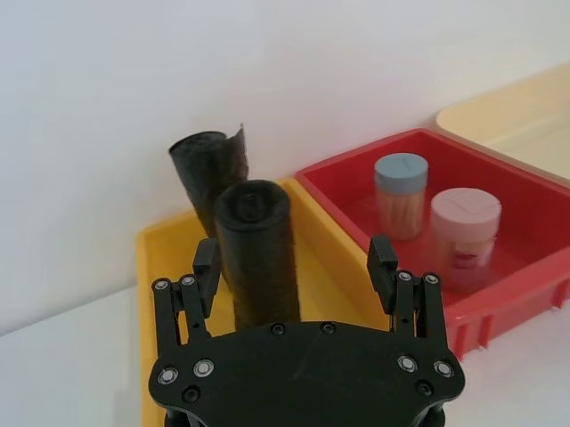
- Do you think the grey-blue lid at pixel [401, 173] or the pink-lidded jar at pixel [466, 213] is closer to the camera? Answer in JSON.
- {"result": "pink-lidded jar"}
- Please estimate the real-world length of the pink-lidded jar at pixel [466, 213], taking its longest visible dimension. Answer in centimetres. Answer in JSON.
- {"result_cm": 9.0}
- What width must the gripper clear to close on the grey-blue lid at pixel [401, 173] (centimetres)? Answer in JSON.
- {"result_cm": 4.8}
